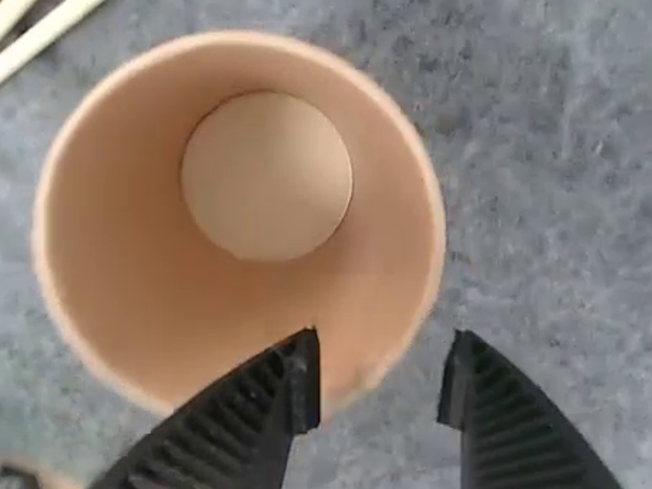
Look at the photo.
how far away is pixel (602, 485) from the camera in this shot
I need it in centimeters. Leave out the unit. 8.8
What's the distance to pixel (364, 402) from the camera position, in centimeters? Leave out the unit. 22.9
Estimate the camera's range to pixel (345, 225). I need it in centimeters. Leave out the unit. 20.1
How far away from the viewer does pixel (300, 13) sit, in centimeters? Leave out the unit. 19.1
